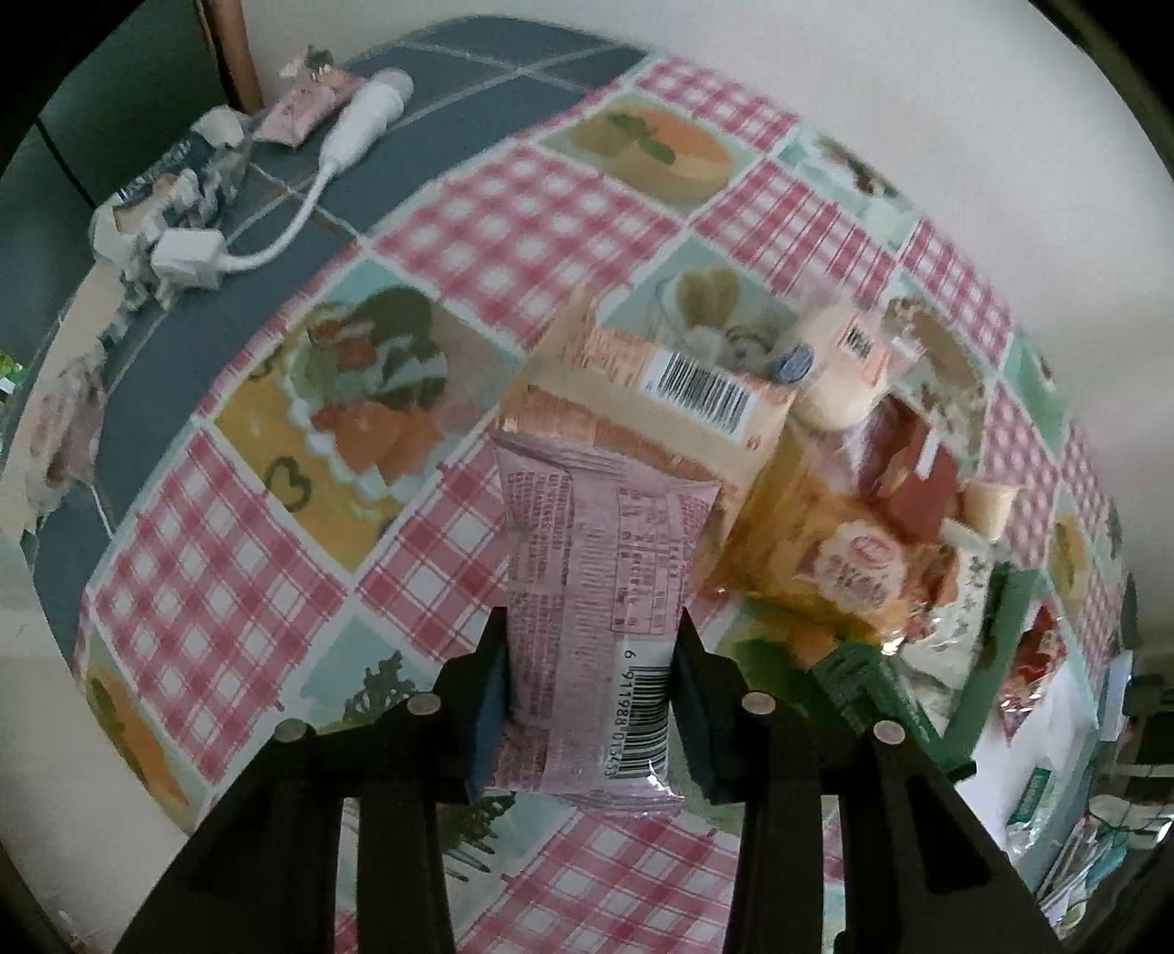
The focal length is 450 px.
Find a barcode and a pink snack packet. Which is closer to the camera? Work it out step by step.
Barcode: at (690, 385), depth ≈ 13.9 cm
Pink snack packet: at (601, 531), depth ≈ 10.0 cm
Comparison: 10.0 < 13.9
Closer: pink snack packet
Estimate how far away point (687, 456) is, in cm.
13.9
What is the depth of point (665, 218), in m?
0.21
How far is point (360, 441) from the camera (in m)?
0.17
